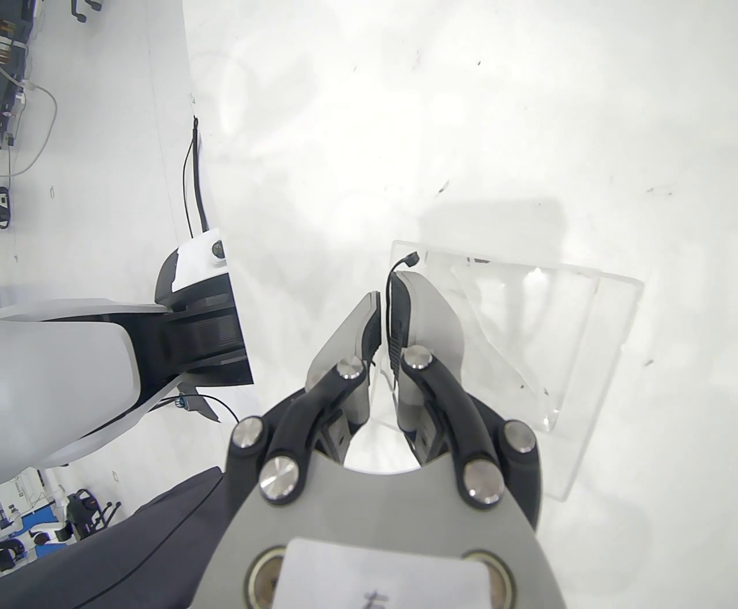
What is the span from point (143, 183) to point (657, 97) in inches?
80.36

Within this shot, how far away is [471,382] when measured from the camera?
15.9 cm

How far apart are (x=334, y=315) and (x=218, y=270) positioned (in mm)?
641

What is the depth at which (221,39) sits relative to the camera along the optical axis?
205 millimetres

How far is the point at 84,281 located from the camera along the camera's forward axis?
73.65 inches

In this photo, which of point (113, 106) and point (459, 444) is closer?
point (459, 444)

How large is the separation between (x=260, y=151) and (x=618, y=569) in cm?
34.9

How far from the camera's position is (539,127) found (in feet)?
0.426

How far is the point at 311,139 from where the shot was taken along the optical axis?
0.600ft

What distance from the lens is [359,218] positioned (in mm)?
176

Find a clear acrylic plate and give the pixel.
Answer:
(576,346)

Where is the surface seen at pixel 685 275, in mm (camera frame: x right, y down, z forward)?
(132, -8, 113)

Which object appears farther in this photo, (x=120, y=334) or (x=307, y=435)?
(x=120, y=334)

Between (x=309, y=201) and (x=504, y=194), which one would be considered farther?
(x=309, y=201)

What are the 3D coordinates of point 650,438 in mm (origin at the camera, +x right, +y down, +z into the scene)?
(130, 70, 126)

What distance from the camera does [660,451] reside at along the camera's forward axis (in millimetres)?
124

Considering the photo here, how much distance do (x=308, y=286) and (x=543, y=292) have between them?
0.480ft

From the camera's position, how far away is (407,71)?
15.2 centimetres
